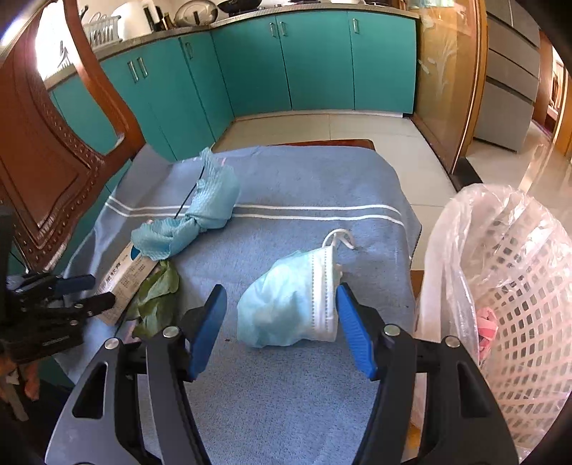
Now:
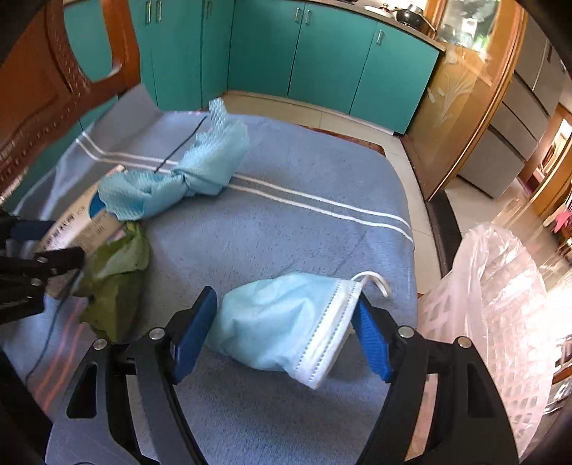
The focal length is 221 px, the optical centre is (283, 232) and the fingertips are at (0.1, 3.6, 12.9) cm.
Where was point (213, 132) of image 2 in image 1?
[208, 178]
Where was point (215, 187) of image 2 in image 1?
[220, 222]
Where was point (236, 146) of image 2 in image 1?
[228, 186]
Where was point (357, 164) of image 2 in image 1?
[341, 166]
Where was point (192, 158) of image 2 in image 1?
[197, 203]
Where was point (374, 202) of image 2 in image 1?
[359, 197]
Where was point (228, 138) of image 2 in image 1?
[221, 181]
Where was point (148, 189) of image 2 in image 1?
[170, 234]
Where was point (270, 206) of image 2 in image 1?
[267, 225]
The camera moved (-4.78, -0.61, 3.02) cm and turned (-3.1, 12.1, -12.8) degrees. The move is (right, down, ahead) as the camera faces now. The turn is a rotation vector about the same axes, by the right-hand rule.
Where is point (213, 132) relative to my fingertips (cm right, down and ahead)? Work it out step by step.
Same point in image 1: (208, 178)
Lens distortion: noticeable, but triangulation still works here
Corrected for the turn = (208, 178) rotated by (3.1, -12.1, 12.8) degrees = (167, 137)
Parallax in x = 167 - 213 = -46 px
Pixels from centre = 167 - 283 = -116 px
Depth = (focal length * move right - pixels from centre * move ahead) / parallax = (221 * (-4.78) - (-116) * 3.02) / (-46) = (-1056.38 - (-350.32)) / (-46) = -706.06 / (-46) = 15.3 cm
Right of the camera ~ -5.4 cm
Down from the camera ~ -7.7 cm
Offset = (right, down, depth) - fingertips = (-5.4, -7.7, 15.3) - (0.1, 3.6, 12.9) = (-5.5, -11.3, 2.4) cm
Between the fingers? no
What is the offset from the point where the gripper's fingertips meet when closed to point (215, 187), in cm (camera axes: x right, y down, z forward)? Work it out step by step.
Same point in image 1: (220, 222)
Lens distortion: small
Corrected for the turn = (220, 222) rotated by (3.1, -12.1, 12.8) degrees = (171, 188)
Parallax in x = 171 - 215 = -44 px
Pixels from centre = 171 - 283 = -112 px
Depth = (focal length * move right - pixels from centre * move ahead) / parallax = (221 * (-4.78) - (-112) * 3.02) / (-44) = (-1056.38 - (-338.24)) / (-44) = -718.14 / (-44) = 16.3 cm
Right of the camera ~ -5.3 cm
Down from the camera ~ -3.5 cm
Offset = (right, down, depth) - fingertips = (-5.3, -3.5, 16.3) - (0.1, 3.6, 12.9) = (-5.4, -7.1, 3.4) cm
Between the fingers? no
